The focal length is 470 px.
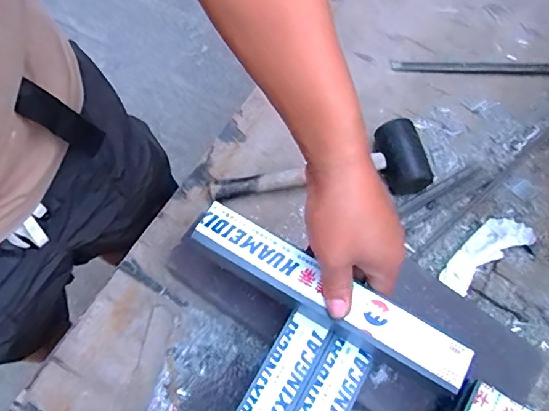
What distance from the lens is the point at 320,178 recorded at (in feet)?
1.221

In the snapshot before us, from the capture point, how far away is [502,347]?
543 millimetres

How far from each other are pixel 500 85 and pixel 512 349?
0.422m

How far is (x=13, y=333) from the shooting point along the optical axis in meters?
0.667

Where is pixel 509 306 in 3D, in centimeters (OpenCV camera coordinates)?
(30.9, 13.3, 63.3)

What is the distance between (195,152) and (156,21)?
57.0cm

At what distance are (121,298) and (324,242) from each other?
336 mm

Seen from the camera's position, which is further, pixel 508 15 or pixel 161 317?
pixel 508 15

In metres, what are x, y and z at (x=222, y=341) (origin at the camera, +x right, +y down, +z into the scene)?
(-0.067, 0.175, 0.604)

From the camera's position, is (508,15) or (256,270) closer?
(256,270)

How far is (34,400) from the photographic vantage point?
1.794ft

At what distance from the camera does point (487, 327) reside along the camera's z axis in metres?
0.546

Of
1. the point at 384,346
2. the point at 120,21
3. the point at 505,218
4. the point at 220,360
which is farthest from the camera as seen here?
the point at 120,21

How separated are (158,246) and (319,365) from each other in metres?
0.289

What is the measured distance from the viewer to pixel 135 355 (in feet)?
1.918

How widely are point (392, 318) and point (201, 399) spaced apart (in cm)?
28.1

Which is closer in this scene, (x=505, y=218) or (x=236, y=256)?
(x=236, y=256)

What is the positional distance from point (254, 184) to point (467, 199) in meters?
0.311

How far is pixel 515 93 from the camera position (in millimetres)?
754

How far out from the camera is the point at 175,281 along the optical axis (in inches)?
24.47

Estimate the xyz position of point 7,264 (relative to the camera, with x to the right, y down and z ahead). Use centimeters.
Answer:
(-32.2, 7.1, 56.0)

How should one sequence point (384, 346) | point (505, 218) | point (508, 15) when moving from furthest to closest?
point (508, 15) > point (505, 218) > point (384, 346)

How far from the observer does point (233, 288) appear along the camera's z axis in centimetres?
53.9
